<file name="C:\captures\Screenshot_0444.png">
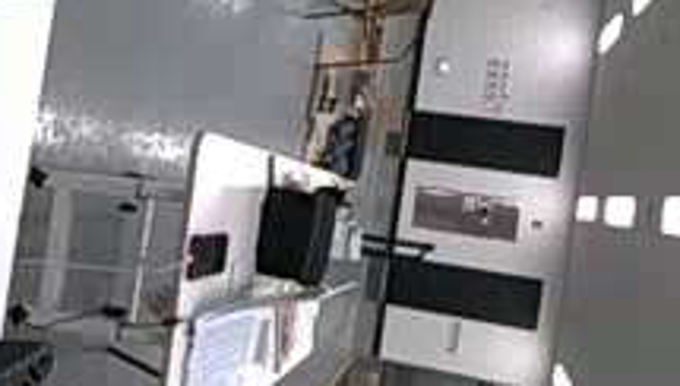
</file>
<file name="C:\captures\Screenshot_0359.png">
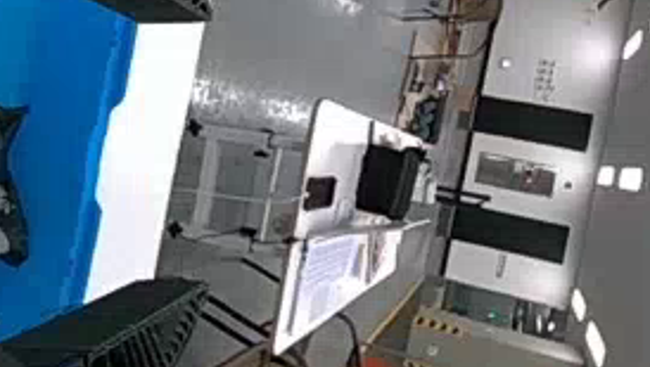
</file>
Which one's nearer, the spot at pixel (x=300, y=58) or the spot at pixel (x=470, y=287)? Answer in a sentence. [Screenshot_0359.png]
The spot at pixel (x=300, y=58) is in front.
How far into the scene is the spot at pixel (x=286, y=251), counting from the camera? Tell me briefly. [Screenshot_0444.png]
About 150 centimetres from the camera.
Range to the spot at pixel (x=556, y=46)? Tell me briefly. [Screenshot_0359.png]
Roughly 792 centimetres from the viewpoint.
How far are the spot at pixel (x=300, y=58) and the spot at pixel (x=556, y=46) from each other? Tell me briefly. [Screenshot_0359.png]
Straight line: 678 centimetres.
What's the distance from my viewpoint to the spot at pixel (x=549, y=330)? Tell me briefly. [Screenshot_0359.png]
Estimated at 848 centimetres.
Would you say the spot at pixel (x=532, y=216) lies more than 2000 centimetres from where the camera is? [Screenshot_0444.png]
no
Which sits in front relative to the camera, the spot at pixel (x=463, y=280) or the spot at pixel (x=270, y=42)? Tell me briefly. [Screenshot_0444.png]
the spot at pixel (x=270, y=42)
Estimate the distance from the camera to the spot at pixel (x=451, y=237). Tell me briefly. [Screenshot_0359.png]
895 centimetres.
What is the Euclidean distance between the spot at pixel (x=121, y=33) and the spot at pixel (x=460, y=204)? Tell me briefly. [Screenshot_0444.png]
approx 719 centimetres
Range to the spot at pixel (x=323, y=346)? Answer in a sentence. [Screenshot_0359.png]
It's roughly 422 centimetres from the lens.
